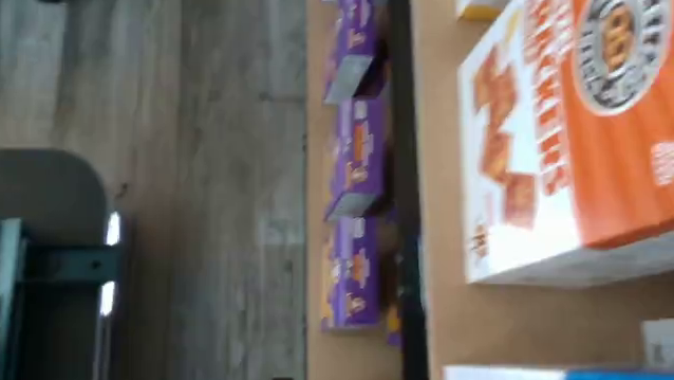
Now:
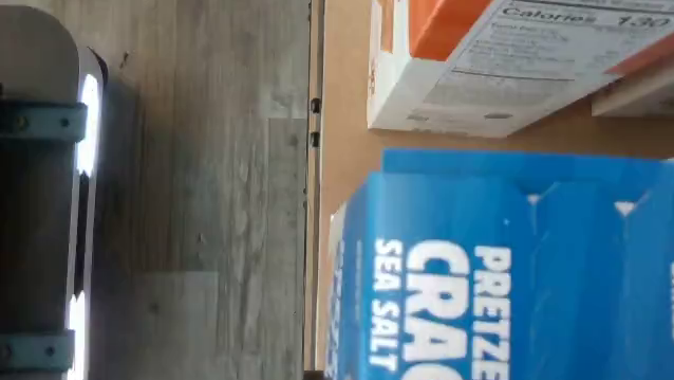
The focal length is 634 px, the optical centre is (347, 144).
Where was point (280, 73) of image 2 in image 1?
[276, 200]
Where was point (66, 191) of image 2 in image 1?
[90, 333]
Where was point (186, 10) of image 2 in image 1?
[184, 141]
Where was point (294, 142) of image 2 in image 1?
[289, 267]
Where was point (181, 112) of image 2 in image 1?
[178, 241]
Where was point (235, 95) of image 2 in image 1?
[231, 223]
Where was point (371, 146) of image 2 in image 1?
[473, 300]
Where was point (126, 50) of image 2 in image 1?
[124, 180]
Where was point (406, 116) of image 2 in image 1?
[518, 278]
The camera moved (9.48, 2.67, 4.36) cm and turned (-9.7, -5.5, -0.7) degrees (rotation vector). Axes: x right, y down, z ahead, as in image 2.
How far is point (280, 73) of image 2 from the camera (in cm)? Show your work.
Same point in image 1: (276, 200)
Lens distortion: small
Without the rotation = (276, 200) rotated by (9.7, 5.5, 0.7) degrees = (337, 92)
Parallax in x = 337 − 280 = 57 px
Pixels from centre = 337 − 347 = -10 px
Depth = (focal length × move right − pixels from centre × move ahead) / parallax = (634 × 9.48 − (-10) × 4.36) / 57 = (6010.32 − (-43.6)) / 57 = 6053.92 / 57 = 106.2 cm
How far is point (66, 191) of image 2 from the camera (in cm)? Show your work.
Same point in image 1: (90, 333)
Lens distortion: small
Without the rotation = (90, 333) rotated by (9.7, 5.5, 0.7) degrees = (164, 214)
Parallax in x = 164 − 66 = 98 px
Pixels from centre = 164 − 347 = -183 px
Depth = (focal length × move right − pixels from centre × move ahead) / parallax = (634 × 9.48 − (-183) × 4.36) / 98 = (6010.32 − (-797.88)) / 98 = 6808.2 / 98 = 69.5 cm
